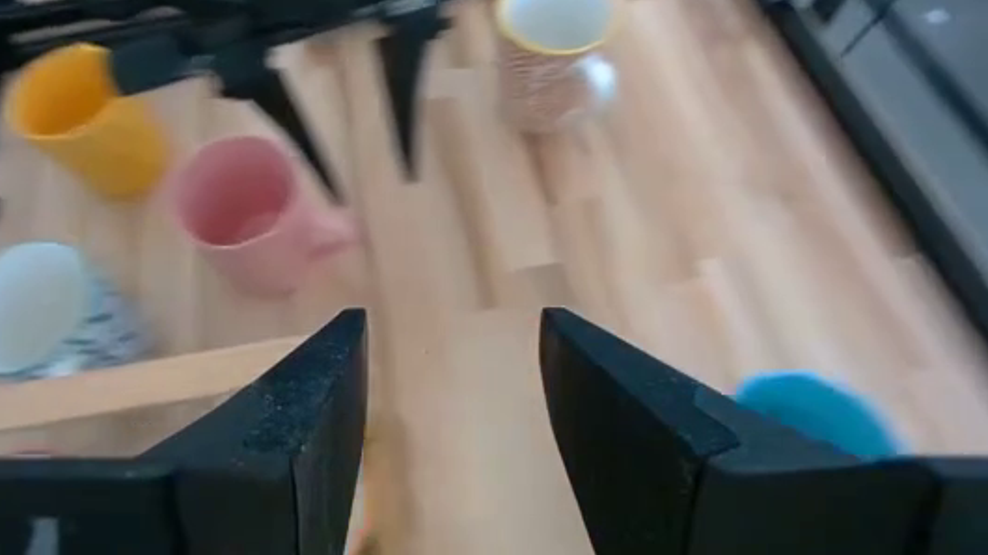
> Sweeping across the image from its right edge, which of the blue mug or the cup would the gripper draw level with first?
the blue mug
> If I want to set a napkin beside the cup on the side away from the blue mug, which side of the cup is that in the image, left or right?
left
